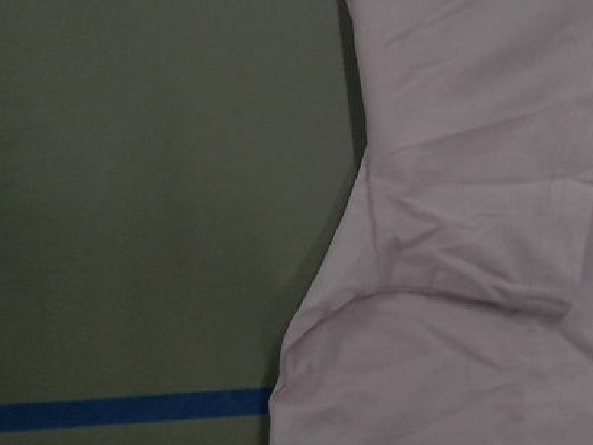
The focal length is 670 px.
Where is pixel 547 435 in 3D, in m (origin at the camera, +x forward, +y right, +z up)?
(0.271, 0.101, -0.086)

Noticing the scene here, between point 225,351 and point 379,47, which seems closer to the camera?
point 225,351

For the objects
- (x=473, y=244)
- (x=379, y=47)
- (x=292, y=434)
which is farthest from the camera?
(x=379, y=47)

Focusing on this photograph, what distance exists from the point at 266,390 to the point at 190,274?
0.056 meters

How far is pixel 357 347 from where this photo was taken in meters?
0.278

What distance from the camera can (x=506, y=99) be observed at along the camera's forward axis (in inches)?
12.08

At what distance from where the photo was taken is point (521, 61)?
312 millimetres

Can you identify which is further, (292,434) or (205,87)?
(205,87)

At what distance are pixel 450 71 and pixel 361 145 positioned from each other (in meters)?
0.057

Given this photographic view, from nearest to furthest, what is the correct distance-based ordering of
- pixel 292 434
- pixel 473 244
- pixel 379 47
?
pixel 292 434
pixel 473 244
pixel 379 47

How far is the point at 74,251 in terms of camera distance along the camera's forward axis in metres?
0.287

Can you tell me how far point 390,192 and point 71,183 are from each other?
5.36 inches

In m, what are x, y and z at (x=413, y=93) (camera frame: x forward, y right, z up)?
(0.306, 0.054, 0.060)

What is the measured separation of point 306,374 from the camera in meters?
0.273

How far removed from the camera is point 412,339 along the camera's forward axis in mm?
279

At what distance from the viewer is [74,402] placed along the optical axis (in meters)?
0.273

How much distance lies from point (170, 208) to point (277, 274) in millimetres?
54

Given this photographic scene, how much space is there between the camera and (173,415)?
0.894ft

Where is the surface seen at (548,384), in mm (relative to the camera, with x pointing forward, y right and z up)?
(275, 103, -67)

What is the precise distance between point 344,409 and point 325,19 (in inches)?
6.91

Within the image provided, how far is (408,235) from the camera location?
28.9 centimetres

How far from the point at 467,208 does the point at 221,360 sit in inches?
4.83
